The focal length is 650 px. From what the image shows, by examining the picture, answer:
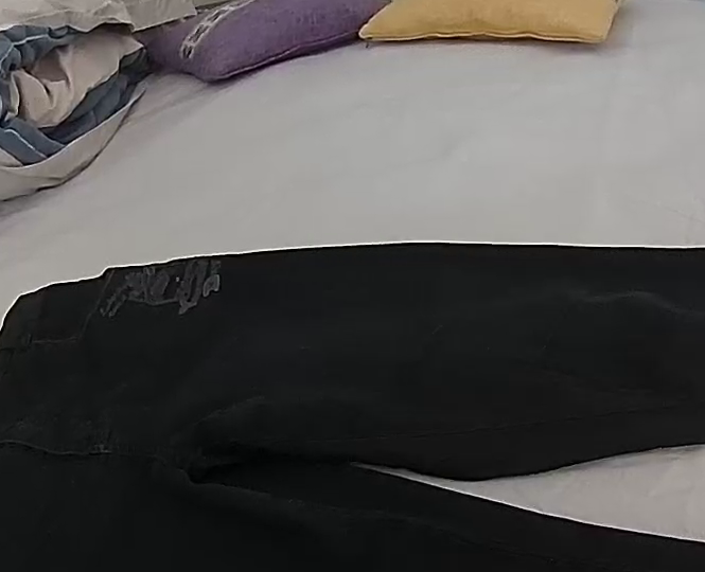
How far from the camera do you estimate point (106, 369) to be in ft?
1.53

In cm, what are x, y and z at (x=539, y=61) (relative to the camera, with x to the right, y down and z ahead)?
(25.1, -33.7, 89.3)

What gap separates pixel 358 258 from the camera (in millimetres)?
494

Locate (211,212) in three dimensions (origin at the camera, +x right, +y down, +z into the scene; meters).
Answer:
(-0.158, -0.085, 0.717)

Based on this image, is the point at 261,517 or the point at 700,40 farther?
the point at 700,40

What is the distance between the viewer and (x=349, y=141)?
778 millimetres

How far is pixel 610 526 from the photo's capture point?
271 millimetres

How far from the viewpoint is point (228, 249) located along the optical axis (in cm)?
63.8

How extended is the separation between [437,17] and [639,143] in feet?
1.95

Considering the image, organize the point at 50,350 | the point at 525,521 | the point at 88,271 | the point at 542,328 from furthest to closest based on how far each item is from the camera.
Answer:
the point at 88,271 → the point at 50,350 → the point at 542,328 → the point at 525,521

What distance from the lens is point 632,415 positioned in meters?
0.31

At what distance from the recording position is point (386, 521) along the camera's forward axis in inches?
11.87

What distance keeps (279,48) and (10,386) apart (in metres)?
0.87

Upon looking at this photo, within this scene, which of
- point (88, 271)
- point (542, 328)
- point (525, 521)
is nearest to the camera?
point (525, 521)

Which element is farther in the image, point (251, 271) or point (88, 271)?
point (88, 271)

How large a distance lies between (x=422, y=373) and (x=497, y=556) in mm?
127

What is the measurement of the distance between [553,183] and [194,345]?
35.2 cm

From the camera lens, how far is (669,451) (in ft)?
0.99

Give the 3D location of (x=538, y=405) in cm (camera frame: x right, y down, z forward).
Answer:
(9.9, 6.3, 33.4)

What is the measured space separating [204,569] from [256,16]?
109.8cm

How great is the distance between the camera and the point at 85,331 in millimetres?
517

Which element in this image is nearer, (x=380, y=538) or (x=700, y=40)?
(x=380, y=538)

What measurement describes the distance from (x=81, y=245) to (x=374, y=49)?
0.64 metres
